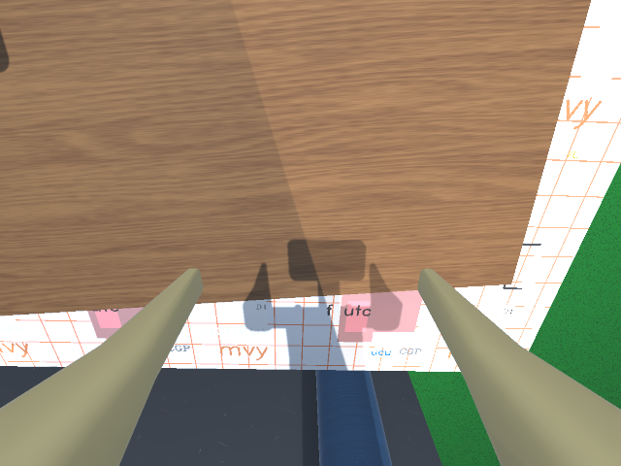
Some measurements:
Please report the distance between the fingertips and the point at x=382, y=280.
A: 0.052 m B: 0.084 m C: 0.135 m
C: 0.135 m
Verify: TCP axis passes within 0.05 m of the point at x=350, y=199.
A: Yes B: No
A: Yes
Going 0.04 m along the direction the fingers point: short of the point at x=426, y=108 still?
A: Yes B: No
A: Yes
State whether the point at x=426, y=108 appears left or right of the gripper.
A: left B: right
B: right
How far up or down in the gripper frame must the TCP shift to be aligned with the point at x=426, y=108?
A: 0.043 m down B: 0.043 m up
B: 0.043 m up
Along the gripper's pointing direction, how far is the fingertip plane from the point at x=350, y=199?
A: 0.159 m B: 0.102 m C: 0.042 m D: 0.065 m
B: 0.102 m
